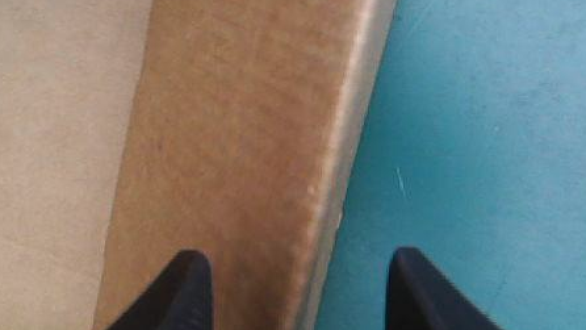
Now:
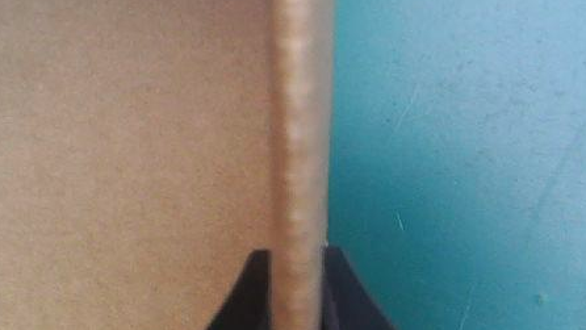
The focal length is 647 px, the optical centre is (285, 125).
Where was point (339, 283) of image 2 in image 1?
on the gripper
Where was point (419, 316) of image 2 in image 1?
hidden
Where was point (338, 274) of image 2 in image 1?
on the gripper
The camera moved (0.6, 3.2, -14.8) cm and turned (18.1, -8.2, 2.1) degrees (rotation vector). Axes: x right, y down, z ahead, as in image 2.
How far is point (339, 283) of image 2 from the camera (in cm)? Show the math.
Match in image 1: it moves with the camera, so can't triangulate
Depth ≈ 10.2 cm
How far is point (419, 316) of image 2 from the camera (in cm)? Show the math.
Match in image 1: hidden, so can't triangulate
Depth ≈ 33.7 cm
